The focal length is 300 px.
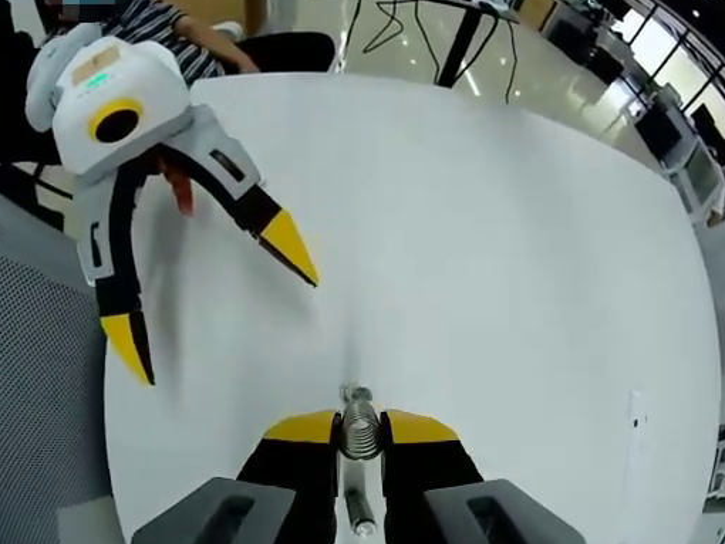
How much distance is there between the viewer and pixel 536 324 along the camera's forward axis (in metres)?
0.254

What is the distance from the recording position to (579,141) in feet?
1.304

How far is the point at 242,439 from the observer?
0.183 meters

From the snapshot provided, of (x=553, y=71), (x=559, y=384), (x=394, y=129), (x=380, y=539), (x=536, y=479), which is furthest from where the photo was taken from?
(x=553, y=71)

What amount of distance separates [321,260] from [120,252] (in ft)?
0.508

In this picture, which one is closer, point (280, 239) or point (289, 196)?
point (280, 239)

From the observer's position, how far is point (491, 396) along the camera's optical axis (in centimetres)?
22.3

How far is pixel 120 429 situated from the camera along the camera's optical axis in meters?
0.163

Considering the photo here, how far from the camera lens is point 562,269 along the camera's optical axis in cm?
28.4

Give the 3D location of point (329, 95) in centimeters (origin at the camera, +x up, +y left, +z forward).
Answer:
(21.8, 3.9, 32.6)

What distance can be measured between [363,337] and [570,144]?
1.539ft

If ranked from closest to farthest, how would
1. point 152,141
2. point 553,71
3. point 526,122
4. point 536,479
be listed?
point 152,141 → point 536,479 → point 526,122 → point 553,71

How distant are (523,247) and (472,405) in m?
0.169

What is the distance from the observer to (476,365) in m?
0.231

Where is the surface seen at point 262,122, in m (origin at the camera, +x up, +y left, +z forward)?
(0.168, 0.110, 0.295)

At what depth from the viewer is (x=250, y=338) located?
213mm

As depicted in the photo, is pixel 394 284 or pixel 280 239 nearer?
pixel 280 239

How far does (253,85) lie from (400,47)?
1800mm

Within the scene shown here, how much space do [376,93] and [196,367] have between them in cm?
36.6

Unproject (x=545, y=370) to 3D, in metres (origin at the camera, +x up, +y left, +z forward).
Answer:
(-0.091, -0.175, 0.238)

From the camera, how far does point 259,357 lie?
0.686 feet

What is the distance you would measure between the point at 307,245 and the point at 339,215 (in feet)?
0.132
